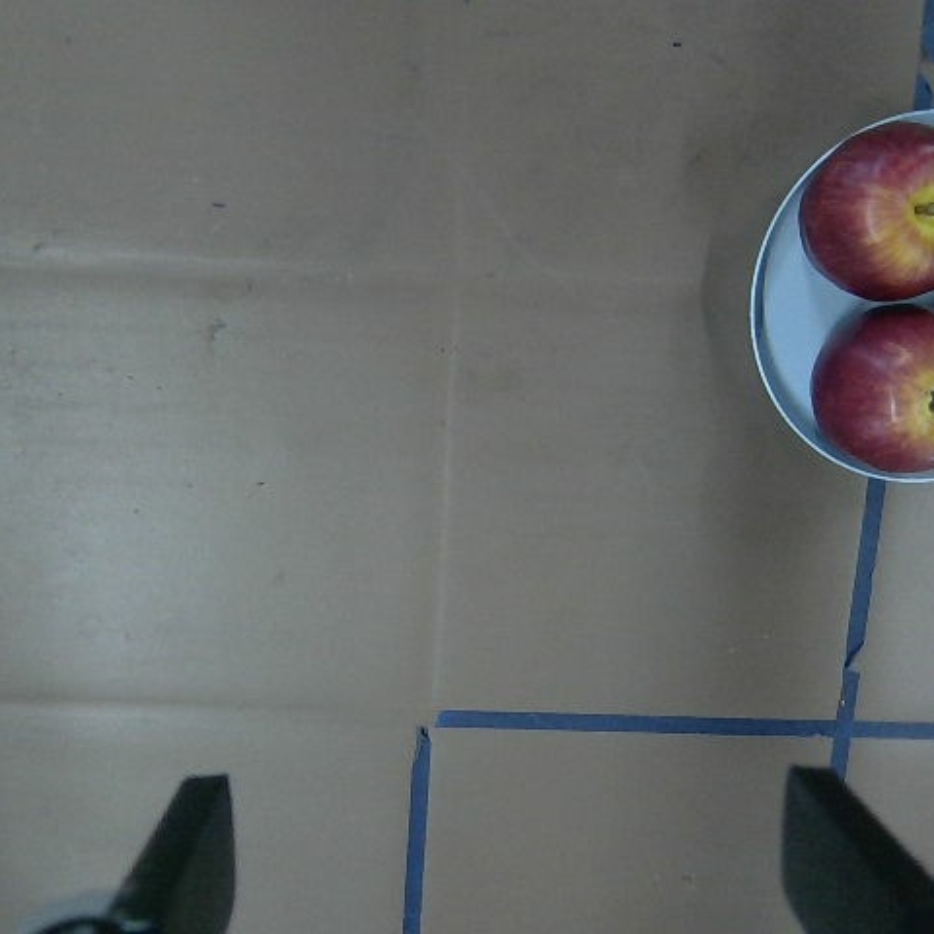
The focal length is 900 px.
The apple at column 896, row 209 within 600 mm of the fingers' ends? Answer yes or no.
Yes.
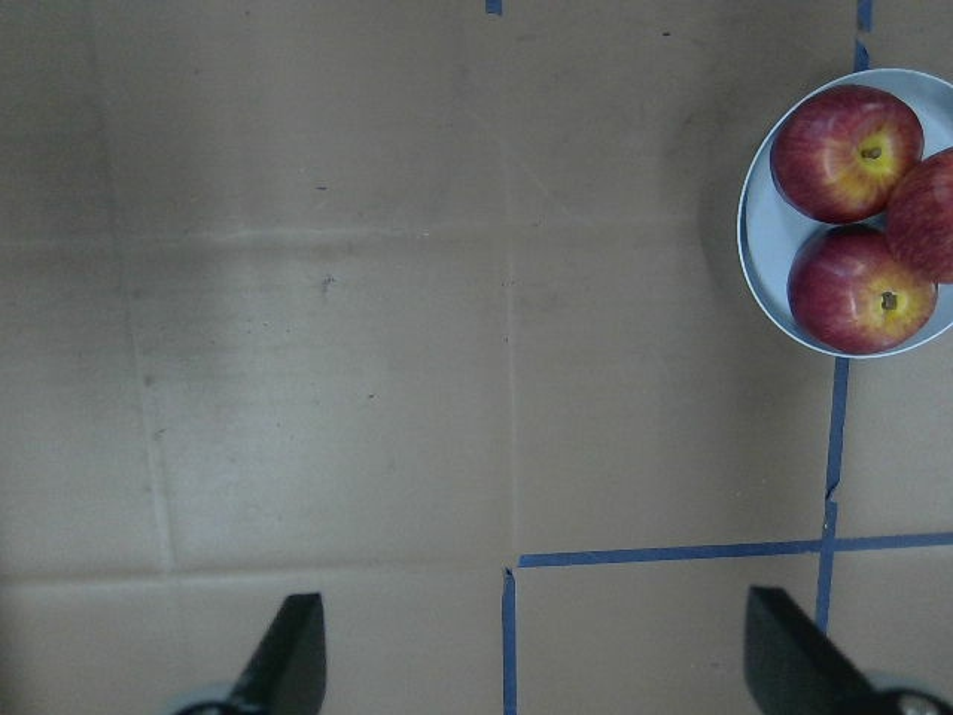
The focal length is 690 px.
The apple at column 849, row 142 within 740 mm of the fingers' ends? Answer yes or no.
Yes.
